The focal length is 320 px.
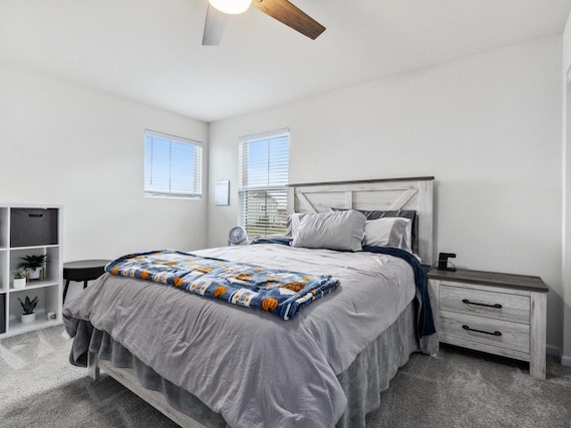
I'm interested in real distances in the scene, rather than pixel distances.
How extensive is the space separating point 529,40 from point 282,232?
9.89 ft

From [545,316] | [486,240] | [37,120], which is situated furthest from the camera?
[37,120]

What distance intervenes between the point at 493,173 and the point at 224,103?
10.1ft

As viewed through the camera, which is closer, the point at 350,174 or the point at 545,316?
the point at 545,316

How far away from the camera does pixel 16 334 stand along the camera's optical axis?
9.19 ft

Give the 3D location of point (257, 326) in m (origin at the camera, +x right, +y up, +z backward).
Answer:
(-0.10, -0.41, -1.17)

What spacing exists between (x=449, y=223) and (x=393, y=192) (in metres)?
0.56

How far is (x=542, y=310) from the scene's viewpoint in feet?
6.72

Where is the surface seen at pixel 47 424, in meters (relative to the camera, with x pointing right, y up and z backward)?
(-1.19, -1.06, -1.63)

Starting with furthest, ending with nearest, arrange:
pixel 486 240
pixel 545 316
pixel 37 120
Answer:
1. pixel 37 120
2. pixel 486 240
3. pixel 545 316

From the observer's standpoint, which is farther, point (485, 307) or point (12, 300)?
point (12, 300)

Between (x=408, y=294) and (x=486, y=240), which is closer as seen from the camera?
(x=408, y=294)

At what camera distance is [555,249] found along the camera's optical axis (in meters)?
2.41

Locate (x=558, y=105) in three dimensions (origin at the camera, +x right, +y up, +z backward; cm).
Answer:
(211, 84, -241)

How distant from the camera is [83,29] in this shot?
246cm

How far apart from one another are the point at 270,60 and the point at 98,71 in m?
1.71

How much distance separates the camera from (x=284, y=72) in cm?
316

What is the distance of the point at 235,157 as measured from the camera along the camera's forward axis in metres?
4.58

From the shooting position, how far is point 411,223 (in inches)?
113

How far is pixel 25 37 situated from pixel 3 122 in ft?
2.91

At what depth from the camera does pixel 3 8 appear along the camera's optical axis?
7.37 ft

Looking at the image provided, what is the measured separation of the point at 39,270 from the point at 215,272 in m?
2.46

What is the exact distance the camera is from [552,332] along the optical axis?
7.91 ft
